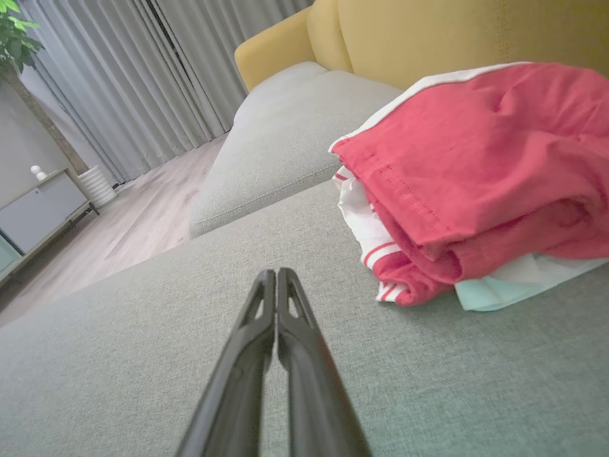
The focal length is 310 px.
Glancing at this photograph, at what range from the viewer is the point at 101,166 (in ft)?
11.692

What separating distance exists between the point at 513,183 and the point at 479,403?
10.2 cm

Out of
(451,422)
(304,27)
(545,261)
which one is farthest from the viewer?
(304,27)

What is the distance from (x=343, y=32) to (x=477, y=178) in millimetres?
1435

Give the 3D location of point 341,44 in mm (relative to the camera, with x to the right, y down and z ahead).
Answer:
(163, -828, 1488)

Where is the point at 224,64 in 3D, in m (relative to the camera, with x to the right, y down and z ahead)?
(-0.829, -1.684, 3.268)

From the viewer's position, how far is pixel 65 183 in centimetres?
247.5

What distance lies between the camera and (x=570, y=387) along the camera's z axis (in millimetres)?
133

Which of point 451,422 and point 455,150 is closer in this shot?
point 451,422

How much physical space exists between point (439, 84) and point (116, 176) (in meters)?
4.190

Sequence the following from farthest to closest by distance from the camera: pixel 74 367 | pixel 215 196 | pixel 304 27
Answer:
pixel 304 27
pixel 215 196
pixel 74 367

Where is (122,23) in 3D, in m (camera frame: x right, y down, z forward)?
(-1.775, -2.009, 2.996)

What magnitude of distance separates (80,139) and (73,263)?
2184 mm

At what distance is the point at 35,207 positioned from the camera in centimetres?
210.3

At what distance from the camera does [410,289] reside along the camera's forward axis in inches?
6.85

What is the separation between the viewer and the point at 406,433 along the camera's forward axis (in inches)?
5.42

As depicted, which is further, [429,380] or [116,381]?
[116,381]

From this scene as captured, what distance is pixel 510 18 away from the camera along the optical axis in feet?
1.496

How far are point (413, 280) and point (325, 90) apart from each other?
94.0 cm

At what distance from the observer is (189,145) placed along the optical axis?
357.7 cm

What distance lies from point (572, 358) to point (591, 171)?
3.39 inches

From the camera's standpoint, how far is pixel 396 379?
0.520ft

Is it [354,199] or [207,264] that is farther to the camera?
[207,264]
